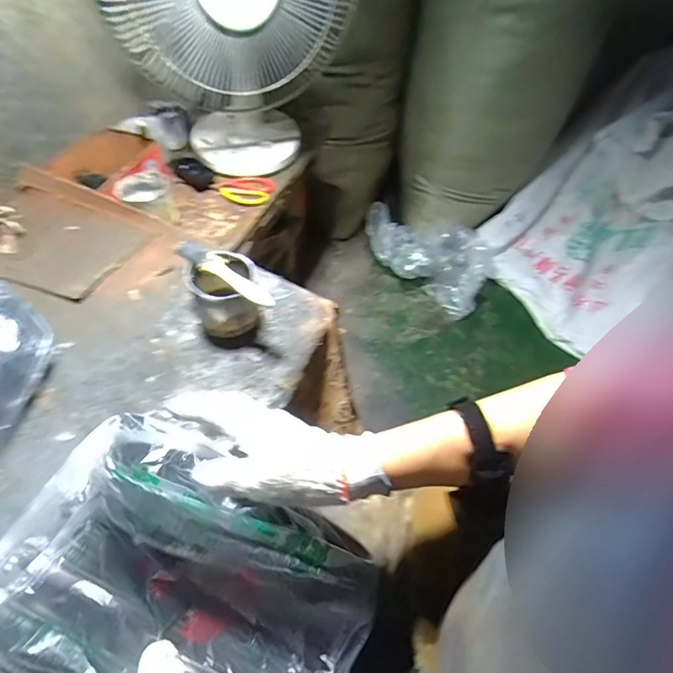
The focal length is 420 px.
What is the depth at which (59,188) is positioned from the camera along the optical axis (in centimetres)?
69.6

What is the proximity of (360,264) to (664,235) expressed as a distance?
0.95 m

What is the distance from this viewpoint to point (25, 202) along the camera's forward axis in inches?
27.30

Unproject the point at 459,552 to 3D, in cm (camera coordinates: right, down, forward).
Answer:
(13.0, 22.8, 44.8)

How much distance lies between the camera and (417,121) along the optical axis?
1.33 metres

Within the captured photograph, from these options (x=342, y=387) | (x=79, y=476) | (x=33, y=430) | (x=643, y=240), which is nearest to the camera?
(x=79, y=476)

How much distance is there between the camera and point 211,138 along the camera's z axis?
0.96m

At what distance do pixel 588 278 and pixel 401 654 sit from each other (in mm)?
1289

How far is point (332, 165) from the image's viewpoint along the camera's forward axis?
1449 millimetres

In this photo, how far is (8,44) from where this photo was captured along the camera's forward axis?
2.171ft

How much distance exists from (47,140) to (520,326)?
4.304 feet

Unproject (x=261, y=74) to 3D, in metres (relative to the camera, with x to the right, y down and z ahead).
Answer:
(-0.138, -0.482, 0.780)

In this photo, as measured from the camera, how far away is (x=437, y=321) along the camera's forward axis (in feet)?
4.43

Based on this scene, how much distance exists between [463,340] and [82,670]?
121.4 cm

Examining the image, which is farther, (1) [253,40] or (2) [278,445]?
(1) [253,40]

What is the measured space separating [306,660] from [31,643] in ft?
0.69

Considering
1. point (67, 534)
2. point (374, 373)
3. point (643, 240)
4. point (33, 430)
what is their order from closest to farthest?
point (67, 534) < point (33, 430) < point (374, 373) < point (643, 240)

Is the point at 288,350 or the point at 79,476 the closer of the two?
the point at 79,476

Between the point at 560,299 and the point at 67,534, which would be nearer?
the point at 67,534

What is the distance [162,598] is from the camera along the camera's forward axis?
331 millimetres

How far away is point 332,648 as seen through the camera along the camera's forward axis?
0.38 meters

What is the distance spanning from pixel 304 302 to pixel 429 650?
453 mm

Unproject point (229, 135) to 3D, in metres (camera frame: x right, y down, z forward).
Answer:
(-0.244, -0.458, 0.966)
